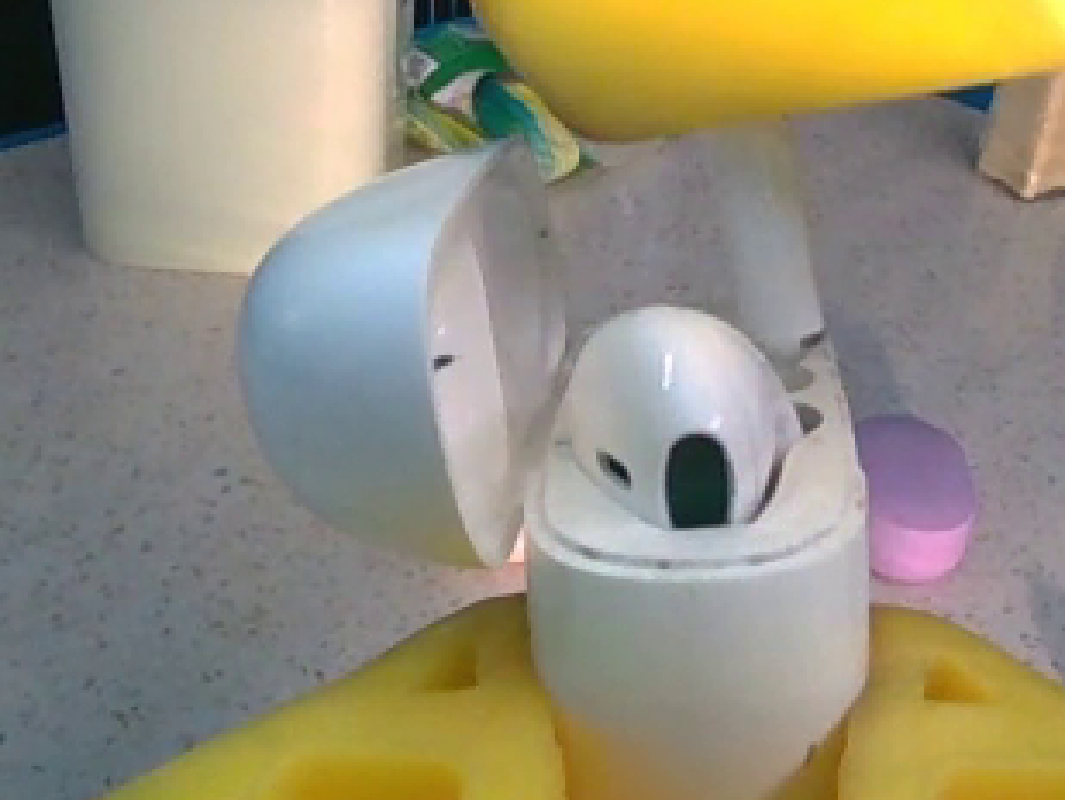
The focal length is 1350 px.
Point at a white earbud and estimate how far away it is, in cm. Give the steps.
Location: (677, 415)
Edge pixels: (576, 360), (778, 471)
Span in the image = √((778 - 576)² + (471 - 360)²) = 230 px
Actual span ≈ 1.4 cm
Distance = focal length · actual span / span in the image = 1350 · 1.4 / 230 = 8.2 cm
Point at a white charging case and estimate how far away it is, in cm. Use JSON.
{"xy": [401, 332], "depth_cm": 9.1}
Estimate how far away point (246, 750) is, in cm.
7.4
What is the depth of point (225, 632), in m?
0.365
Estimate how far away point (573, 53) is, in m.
0.085
